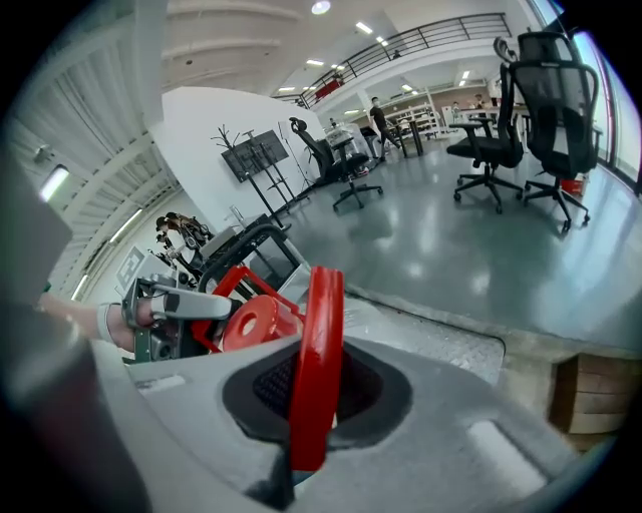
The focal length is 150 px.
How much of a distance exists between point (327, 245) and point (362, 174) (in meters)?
2.218

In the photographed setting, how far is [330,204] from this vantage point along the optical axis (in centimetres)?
218.5

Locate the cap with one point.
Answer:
[251, 322]

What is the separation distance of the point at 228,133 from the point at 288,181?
1.602m

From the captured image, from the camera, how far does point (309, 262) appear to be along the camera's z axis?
1307 millimetres

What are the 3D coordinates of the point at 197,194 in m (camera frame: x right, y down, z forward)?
(-1.768, -0.867, 1.661)

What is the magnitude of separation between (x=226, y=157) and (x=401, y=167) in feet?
10.249

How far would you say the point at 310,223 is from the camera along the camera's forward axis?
6.443 ft

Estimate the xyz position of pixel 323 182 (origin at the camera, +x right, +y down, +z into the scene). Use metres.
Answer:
(-0.014, -1.827, 3.510)

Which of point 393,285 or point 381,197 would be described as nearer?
point 393,285

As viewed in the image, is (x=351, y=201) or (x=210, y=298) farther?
(x=351, y=201)

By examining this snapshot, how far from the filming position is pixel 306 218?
85.74 inches

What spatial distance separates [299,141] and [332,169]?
98.42 inches

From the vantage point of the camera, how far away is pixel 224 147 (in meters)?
2.189

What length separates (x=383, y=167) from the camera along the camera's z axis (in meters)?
2.629

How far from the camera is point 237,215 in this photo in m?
1.222

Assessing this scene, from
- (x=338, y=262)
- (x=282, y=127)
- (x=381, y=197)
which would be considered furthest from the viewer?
(x=282, y=127)

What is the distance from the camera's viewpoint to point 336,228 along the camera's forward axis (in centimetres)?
153.7
